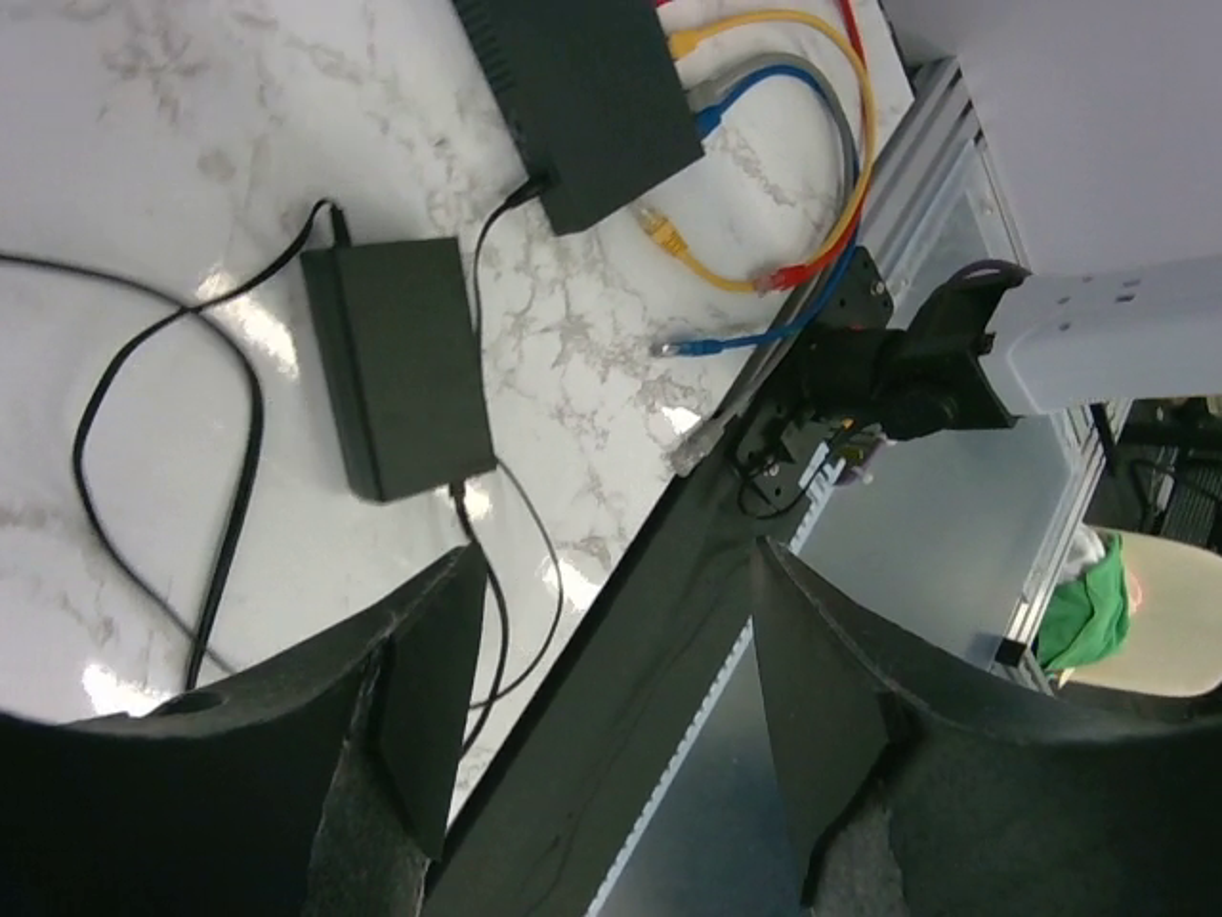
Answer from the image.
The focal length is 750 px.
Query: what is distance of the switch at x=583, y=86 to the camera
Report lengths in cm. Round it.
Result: 36 centimetres or so.
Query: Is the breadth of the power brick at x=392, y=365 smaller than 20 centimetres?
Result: yep
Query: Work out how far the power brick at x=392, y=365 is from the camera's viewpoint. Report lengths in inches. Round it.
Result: Close to 12 inches.
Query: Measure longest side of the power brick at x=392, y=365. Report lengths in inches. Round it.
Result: I'd put the power brick at x=392, y=365 at 4 inches.
